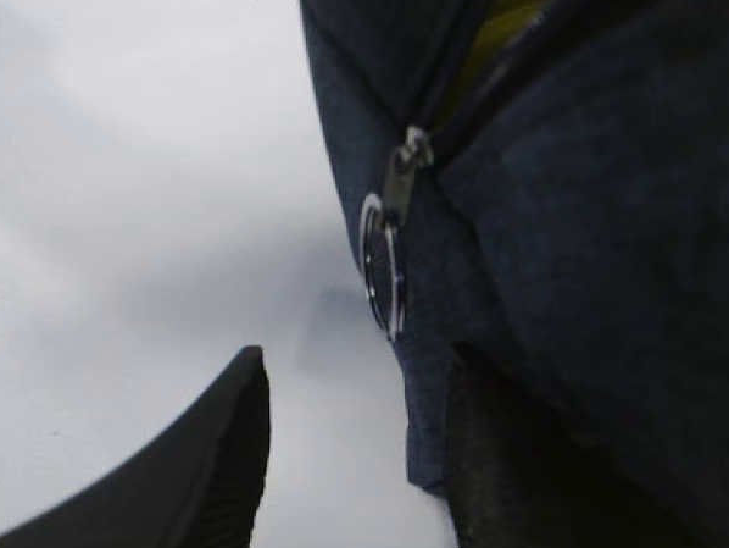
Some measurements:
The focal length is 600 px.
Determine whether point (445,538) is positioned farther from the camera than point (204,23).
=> No.
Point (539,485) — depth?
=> 7.3 centimeters.
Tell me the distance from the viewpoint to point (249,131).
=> 24.7 centimeters.
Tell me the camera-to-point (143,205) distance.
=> 22.9 centimeters.
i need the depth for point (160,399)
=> 18.9 centimeters.
